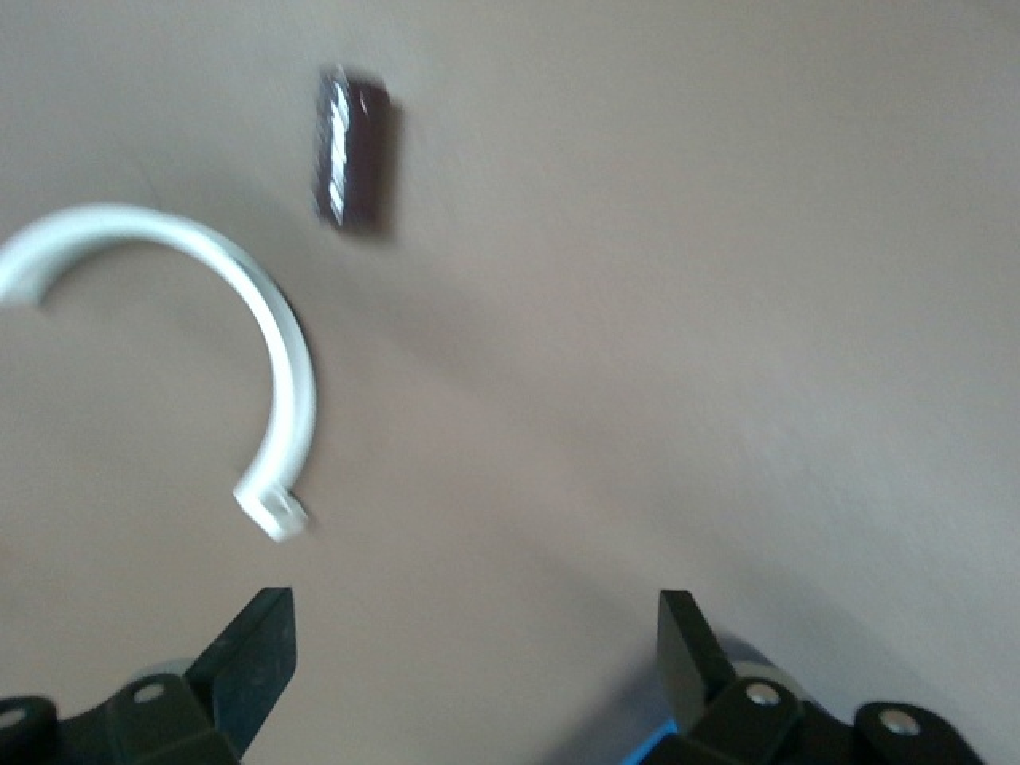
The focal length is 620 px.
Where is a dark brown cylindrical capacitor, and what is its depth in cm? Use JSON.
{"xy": [353, 102], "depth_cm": 25.9}
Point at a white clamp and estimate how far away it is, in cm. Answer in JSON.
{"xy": [72, 235], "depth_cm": 27.7}
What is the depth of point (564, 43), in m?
0.272
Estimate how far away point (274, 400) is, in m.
0.309
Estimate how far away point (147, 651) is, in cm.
33.9
